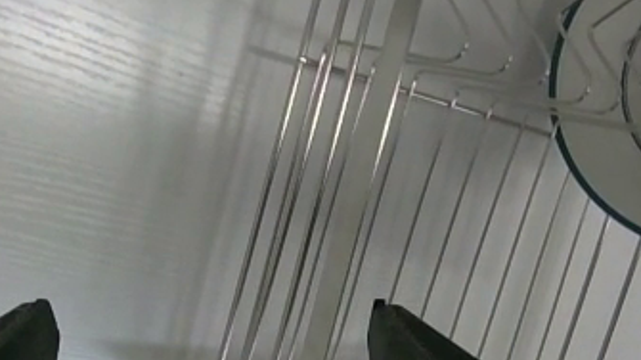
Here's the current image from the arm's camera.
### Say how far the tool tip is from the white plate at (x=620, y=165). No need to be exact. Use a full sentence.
The white plate at (x=620, y=165) sits 35 centimetres from the gripper's fingertips.

